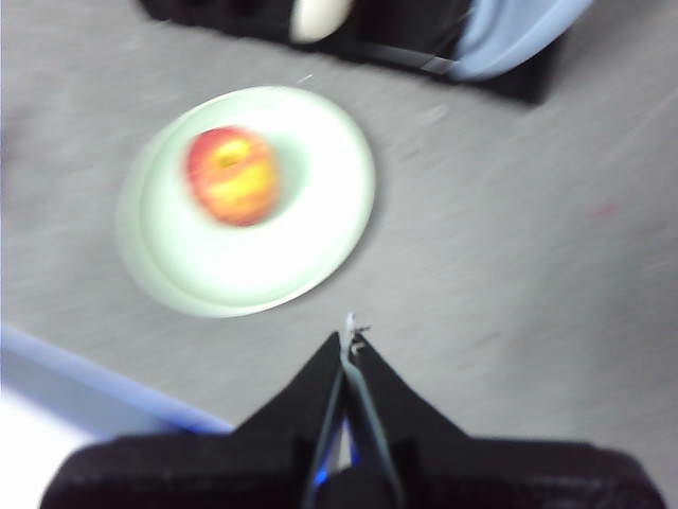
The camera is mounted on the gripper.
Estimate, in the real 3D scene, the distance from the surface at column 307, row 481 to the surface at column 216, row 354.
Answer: approx 31.7 cm
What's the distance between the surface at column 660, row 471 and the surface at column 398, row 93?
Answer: Straight line: 34.7 cm.
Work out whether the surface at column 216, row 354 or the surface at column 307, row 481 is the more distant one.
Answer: It's the surface at column 216, row 354.
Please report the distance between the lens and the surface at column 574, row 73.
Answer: It's about 41.2 cm away.
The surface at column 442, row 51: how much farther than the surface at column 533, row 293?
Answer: 5.4 cm more distance.
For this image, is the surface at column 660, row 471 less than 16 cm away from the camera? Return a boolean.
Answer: False
